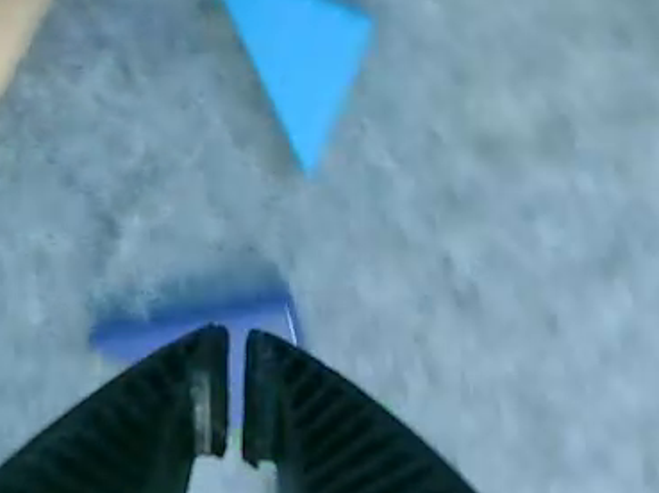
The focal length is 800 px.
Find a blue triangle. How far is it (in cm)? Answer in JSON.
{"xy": [306, 40], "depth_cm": 15.6}
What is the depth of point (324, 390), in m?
0.11
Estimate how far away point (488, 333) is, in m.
0.19
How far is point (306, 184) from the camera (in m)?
0.18
